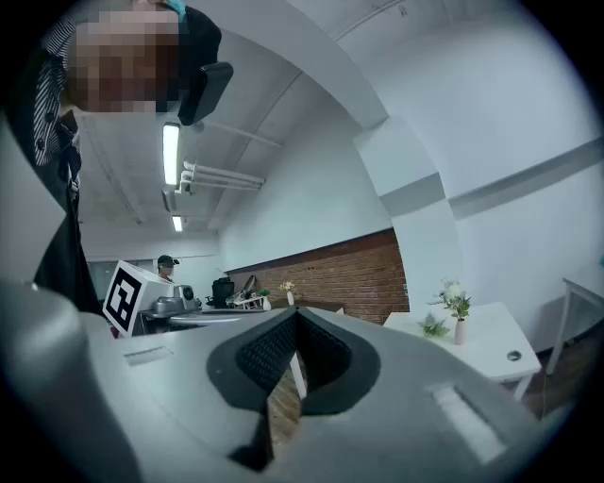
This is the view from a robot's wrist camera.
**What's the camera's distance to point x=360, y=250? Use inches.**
Roughly 50.9 inches

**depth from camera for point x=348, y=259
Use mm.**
Roughly 1385 millimetres

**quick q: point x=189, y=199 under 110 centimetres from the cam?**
No

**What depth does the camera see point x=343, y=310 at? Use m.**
Roughly 1.419 metres

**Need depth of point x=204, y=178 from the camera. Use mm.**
Roughly 1819 millimetres

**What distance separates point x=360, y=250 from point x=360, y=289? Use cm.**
Roughly 38.0 centimetres

